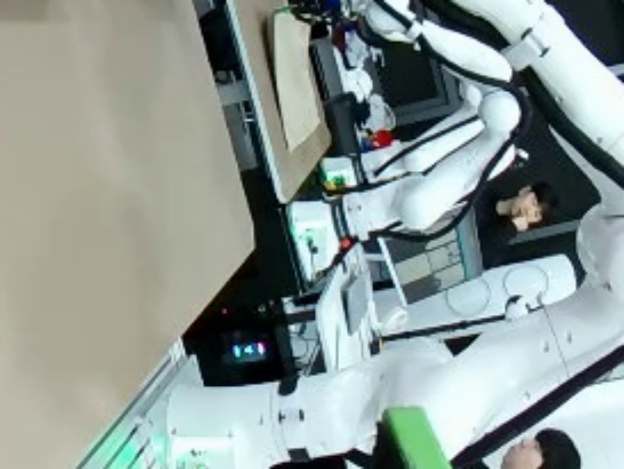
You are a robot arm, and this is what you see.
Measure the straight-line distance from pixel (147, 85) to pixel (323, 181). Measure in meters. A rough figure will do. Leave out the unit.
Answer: 1.92
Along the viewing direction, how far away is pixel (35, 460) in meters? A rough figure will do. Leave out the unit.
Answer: 0.52
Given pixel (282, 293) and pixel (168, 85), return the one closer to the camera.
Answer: pixel (168, 85)
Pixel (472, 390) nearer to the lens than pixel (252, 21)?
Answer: Yes.
